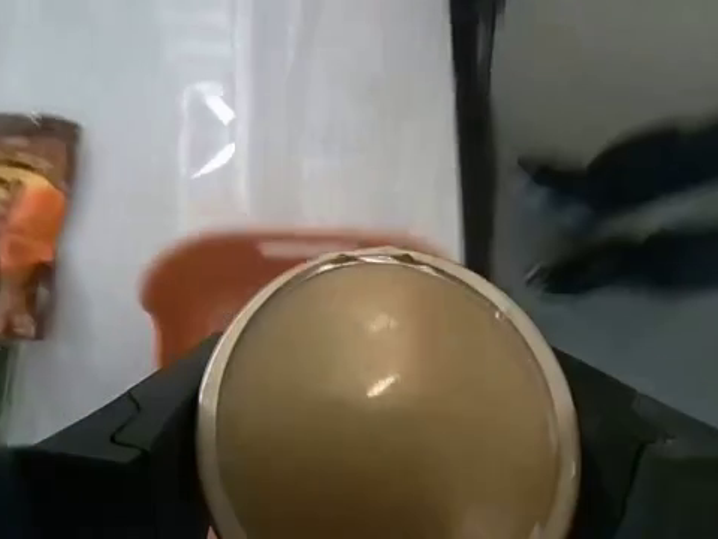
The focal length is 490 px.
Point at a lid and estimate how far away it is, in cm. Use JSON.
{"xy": [389, 431], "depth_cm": 7.4}
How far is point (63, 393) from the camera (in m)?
0.258
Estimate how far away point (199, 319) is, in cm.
23.0
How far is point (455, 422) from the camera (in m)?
0.074
